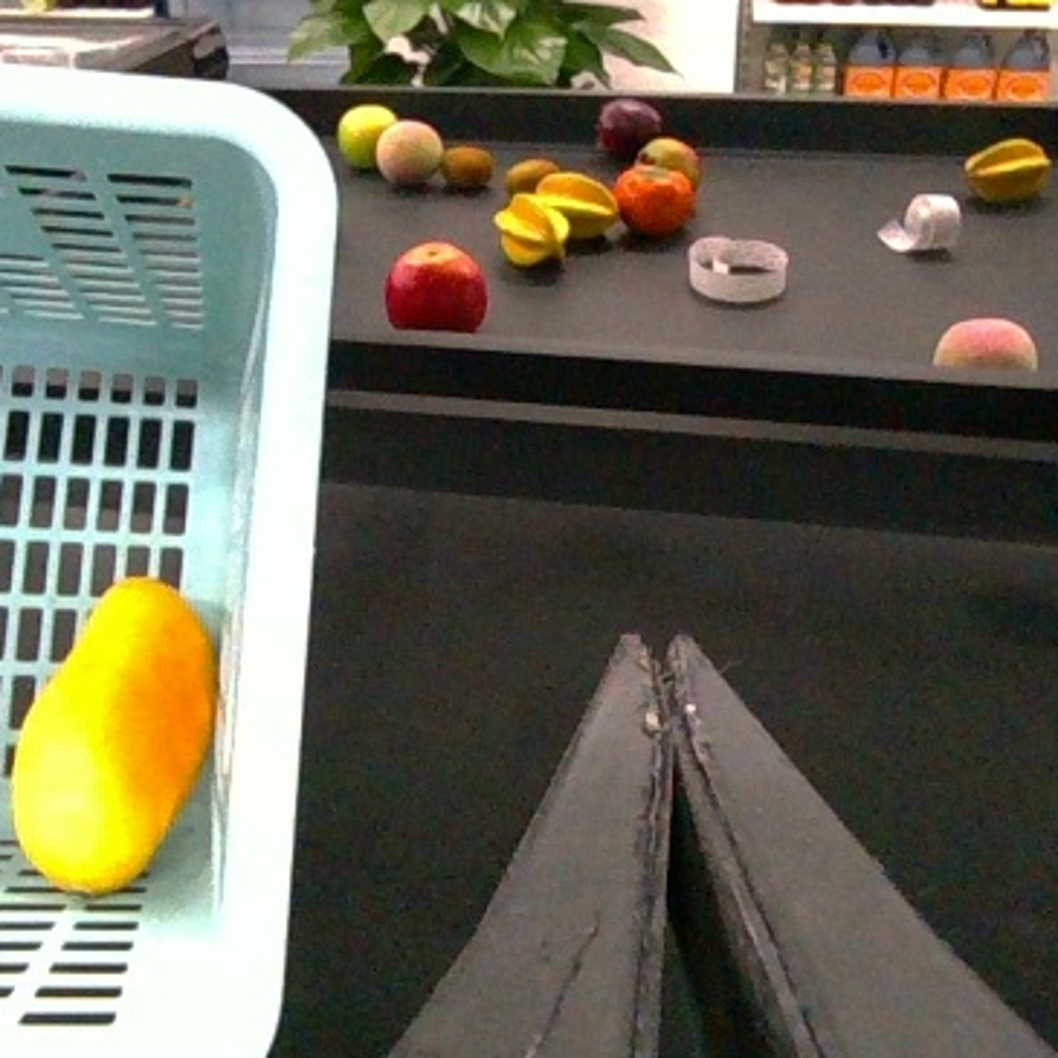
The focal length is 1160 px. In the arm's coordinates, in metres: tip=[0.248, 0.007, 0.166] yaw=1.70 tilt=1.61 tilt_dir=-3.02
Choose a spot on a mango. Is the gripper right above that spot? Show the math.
Mango: at (117, 734)
Spot straight below the gripper: below the image
Error right in the image ≈ -0.159 m
Error up in the image ≈ 0.218 m
Image right, in the arm's axes = (cos(yaw), sin(yaw)) = (cos(1.70), sin(1.70)) = (-0.129, 0.992)
Image up, in the arm's axes = (-sin(yaw), cos(yaw)) = (-0.992, -0.129)
Move = error right × image right + error up × image up = -0.159 × (-0.129, 0.992) + 0.218 × (-0.992, -0.129) = (-0.196, -0.186) m
Goal = tip + move = (0.248, 0.007) + (-0.196, -0.186) = (0.052, -0.179) m
Distance to move = √((-0.196)² + (-0.186)²) = 0.270 m
Lined up (within 0.02 m)? 0.270 ≥ 0.02, so no
